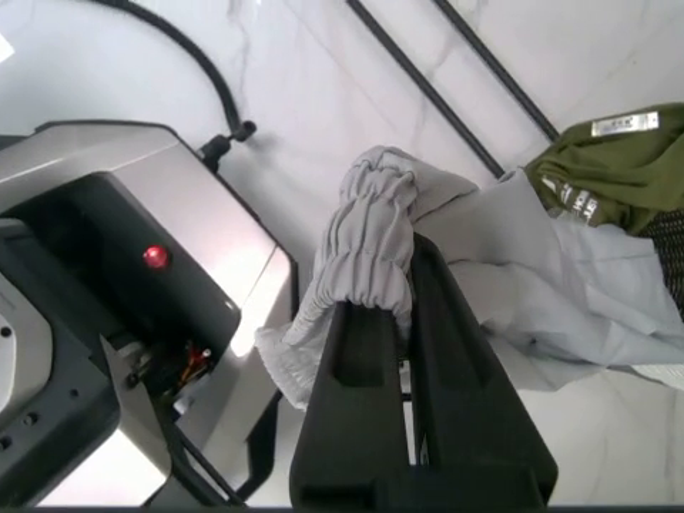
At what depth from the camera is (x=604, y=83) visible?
0.95 metres

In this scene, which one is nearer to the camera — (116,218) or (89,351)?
(89,351)

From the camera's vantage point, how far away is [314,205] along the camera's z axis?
86.2 centimetres

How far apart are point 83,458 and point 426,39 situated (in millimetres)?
889

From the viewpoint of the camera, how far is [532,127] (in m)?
0.92

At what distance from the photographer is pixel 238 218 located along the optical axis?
1.925ft

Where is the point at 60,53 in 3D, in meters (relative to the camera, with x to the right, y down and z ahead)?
(-0.495, -0.357, 0.813)

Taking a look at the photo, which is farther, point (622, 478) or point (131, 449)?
point (622, 478)

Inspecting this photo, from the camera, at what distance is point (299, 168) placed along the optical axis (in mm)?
863

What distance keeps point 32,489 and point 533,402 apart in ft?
2.65

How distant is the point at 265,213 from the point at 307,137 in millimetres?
163

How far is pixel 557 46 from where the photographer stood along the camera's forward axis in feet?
3.09

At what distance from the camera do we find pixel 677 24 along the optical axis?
3.195 feet

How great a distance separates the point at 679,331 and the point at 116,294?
653 mm

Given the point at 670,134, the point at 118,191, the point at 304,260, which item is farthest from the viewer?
the point at 304,260

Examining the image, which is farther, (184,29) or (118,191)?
(184,29)

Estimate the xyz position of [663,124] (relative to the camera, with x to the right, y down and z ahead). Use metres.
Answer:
(0.313, -0.129, 0.437)

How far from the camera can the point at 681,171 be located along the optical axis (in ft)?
1.34

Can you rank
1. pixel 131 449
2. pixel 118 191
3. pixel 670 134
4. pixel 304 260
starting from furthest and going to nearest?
pixel 304 260
pixel 118 191
pixel 670 134
pixel 131 449

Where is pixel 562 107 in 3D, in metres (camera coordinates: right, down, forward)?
(0.453, -0.307, 0.933)

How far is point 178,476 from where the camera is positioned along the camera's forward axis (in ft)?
1.10

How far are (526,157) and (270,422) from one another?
69.3 cm

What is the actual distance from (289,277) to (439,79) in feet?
1.82
